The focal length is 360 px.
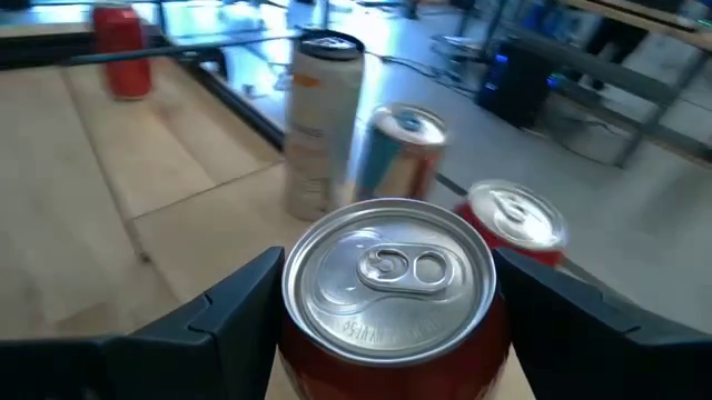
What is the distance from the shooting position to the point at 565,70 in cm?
278.1

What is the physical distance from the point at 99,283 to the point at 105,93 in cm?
36.6

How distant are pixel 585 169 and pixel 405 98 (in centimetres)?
135.5

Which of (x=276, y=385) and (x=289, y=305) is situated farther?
(x=276, y=385)

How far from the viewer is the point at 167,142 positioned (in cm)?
47.5

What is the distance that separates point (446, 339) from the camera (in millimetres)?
77

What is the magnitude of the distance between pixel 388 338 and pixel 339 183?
24.3cm

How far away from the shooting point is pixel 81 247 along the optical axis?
33.3 centimetres

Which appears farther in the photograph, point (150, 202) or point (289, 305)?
point (150, 202)

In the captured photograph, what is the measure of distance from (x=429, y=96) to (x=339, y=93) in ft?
9.195

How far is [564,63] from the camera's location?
2539 millimetres

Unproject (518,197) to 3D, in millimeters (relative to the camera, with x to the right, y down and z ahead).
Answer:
(93, -2, 215)

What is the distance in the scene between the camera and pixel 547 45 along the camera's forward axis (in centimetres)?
263.8

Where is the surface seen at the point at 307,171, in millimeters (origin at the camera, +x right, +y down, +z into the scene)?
(-45, -24, 295)

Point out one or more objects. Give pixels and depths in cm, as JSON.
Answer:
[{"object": "red can", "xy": [389, 289], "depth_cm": 8.6}, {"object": "shelf", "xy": [211, 222], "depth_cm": 32.6}]

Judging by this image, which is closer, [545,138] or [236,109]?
[236,109]

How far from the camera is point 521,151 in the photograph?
7.952 ft

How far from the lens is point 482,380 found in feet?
0.265
